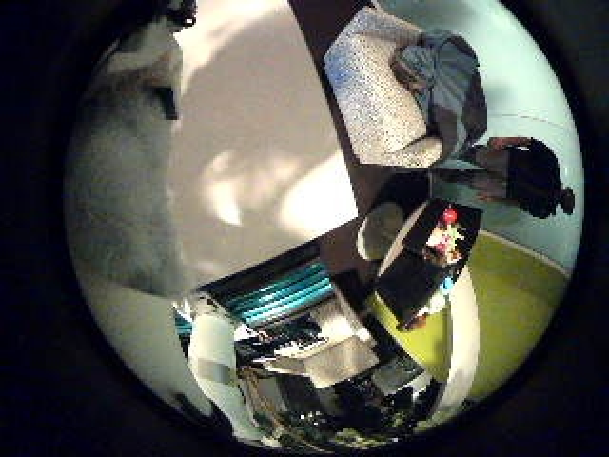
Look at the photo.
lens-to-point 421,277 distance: 0.561 m
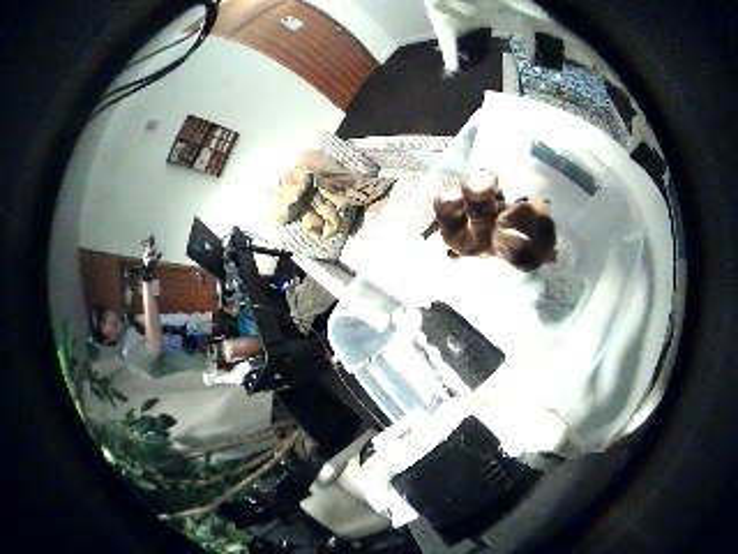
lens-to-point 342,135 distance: 1.912 m
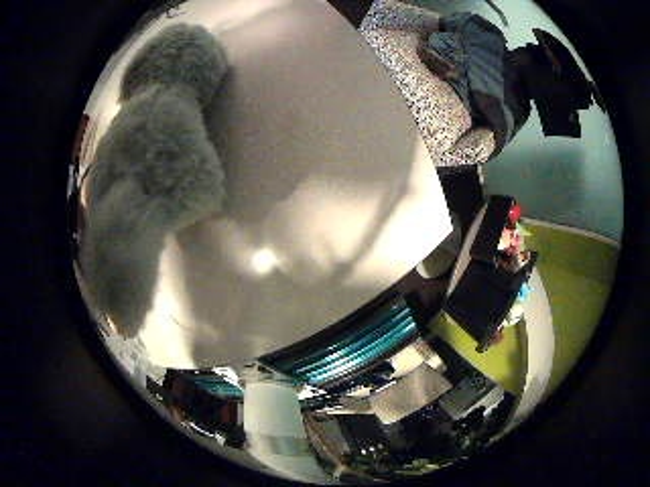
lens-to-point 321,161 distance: 0.107 m
